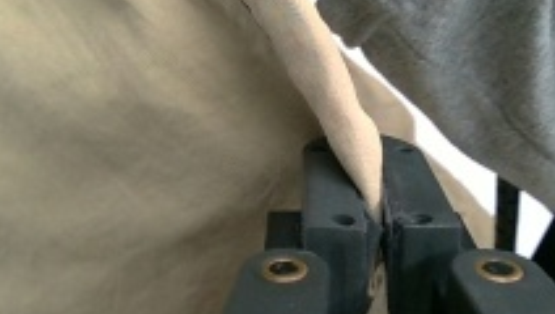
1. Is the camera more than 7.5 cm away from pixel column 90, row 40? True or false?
true
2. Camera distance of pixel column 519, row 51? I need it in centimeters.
approx. 15.3 cm
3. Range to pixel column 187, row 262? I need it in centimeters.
approx. 16.5 cm
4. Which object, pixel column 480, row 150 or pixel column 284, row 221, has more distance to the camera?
pixel column 480, row 150
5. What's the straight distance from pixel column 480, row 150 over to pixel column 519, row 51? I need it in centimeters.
approx. 3.7 cm
